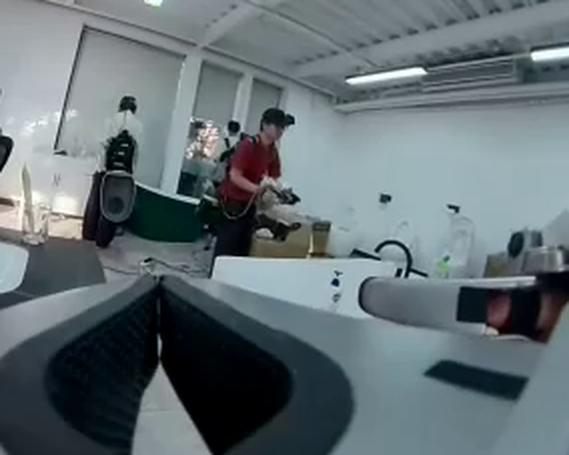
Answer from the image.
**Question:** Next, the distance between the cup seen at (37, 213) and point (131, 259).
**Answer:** 223.4 cm

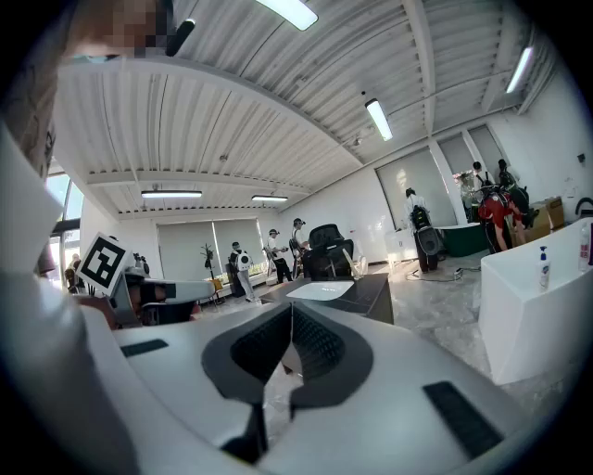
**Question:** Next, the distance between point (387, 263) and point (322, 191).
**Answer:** 290.8 cm

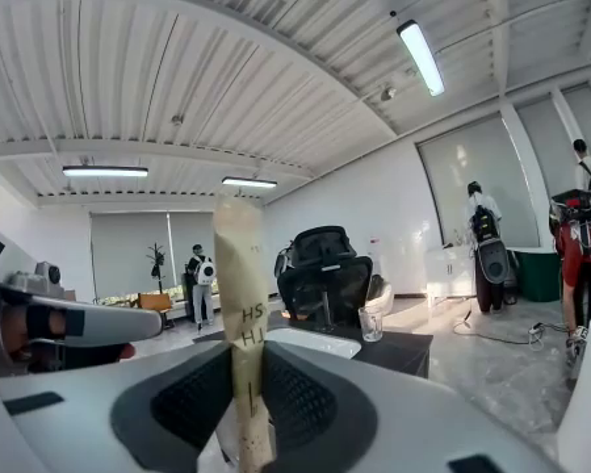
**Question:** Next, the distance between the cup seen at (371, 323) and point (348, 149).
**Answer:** 375.2 cm

